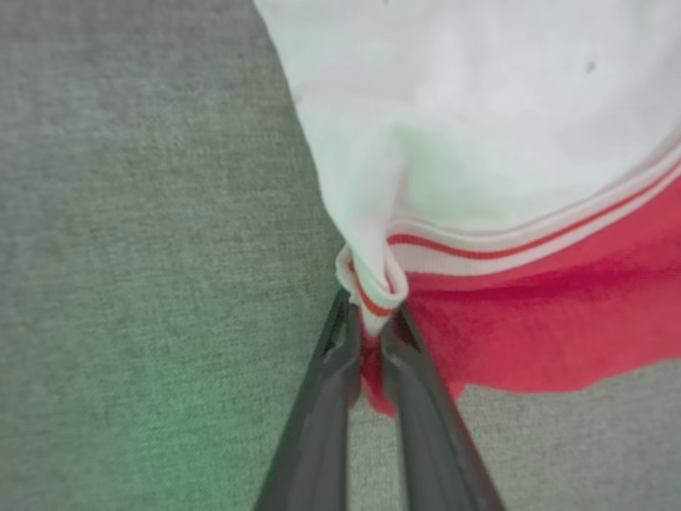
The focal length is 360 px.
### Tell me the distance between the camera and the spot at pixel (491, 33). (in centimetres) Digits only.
8.3

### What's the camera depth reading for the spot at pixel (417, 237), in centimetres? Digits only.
9.3

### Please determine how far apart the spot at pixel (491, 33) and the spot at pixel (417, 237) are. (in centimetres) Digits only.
5.3

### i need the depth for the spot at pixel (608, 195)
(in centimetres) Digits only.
9.4

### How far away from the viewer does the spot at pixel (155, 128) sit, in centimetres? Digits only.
9.6

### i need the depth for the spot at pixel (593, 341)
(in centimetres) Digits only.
10.0

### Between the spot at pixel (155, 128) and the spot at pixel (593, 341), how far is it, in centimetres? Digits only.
13.4

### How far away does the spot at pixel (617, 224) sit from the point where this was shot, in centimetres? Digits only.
9.6

